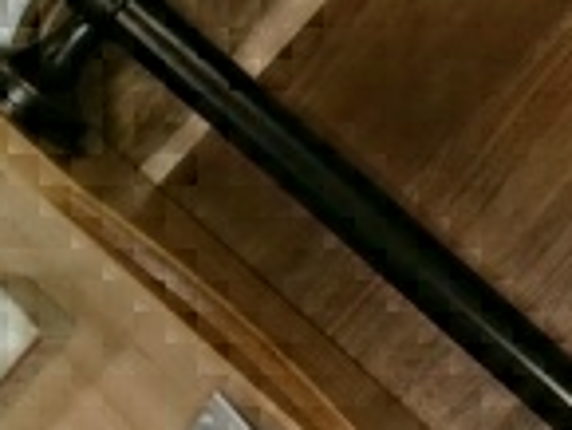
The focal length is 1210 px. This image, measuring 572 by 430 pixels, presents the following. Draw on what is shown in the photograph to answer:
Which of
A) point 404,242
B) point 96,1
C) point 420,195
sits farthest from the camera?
point 420,195

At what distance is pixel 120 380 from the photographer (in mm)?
471

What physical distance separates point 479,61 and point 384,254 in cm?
10.3

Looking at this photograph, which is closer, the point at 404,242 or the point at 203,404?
the point at 404,242

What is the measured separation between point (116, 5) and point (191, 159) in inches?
3.23

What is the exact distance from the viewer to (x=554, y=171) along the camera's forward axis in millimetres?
441

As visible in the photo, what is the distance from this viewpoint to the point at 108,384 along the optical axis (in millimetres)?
472

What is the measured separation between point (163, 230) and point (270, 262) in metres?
0.062

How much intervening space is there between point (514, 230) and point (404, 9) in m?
0.094

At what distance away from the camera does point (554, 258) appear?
439 mm

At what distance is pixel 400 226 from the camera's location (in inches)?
15.33

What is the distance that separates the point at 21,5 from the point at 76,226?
0.546 feet

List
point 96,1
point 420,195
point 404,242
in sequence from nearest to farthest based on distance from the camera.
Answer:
point 404,242 < point 96,1 < point 420,195

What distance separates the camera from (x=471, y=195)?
45.0 cm

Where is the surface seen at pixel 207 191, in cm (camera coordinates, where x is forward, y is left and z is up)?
(47.8, 2.9, 0.9)

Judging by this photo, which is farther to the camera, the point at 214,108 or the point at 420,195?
the point at 420,195

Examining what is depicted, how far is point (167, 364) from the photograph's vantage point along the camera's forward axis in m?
0.466

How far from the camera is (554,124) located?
17.41 inches

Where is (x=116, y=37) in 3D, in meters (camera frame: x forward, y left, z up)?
(0.419, 0.055, 0.059)

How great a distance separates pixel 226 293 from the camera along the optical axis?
405mm

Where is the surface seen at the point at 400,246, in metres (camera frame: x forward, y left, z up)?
(0.387, -0.036, -0.010)

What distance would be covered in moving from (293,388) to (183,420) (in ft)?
0.326

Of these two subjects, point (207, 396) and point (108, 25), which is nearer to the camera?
point (108, 25)
